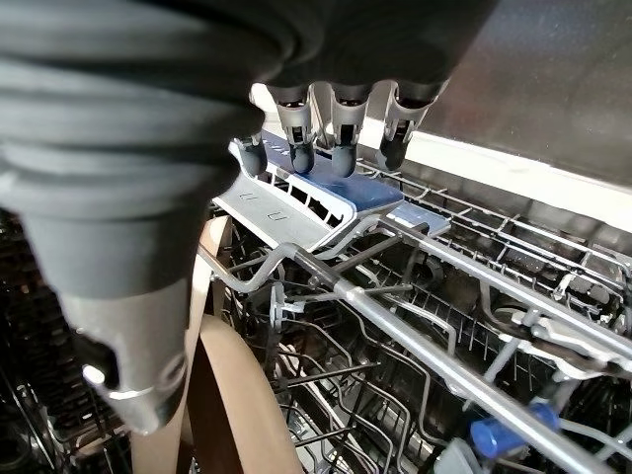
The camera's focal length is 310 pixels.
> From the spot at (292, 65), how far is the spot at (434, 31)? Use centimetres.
A string stretched from the spot at (292, 65) to the spot at (434, 31) would measure 3.0 cm.
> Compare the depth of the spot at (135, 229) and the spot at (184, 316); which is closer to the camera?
Weighing the spot at (135, 229) against the spot at (184, 316) for camera distance, the nearer is the spot at (135, 229).
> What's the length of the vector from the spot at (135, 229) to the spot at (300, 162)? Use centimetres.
The actual distance between the spot at (135, 229) and the spot at (300, 162) is close to 14.1 cm.
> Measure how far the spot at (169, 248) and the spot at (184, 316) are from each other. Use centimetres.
The real-world distance between the spot at (169, 248) and the spot at (184, 316) is approximately 2.3 cm.
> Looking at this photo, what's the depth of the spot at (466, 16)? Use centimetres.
The depth of the spot at (466, 16) is 6.1 cm.
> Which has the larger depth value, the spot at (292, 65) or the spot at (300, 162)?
Comparing how far the spot at (292, 65) and the spot at (300, 162) are from the camera, the farther is the spot at (300, 162).
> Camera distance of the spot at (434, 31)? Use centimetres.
The depth at the spot at (434, 31) is 6.4 cm.
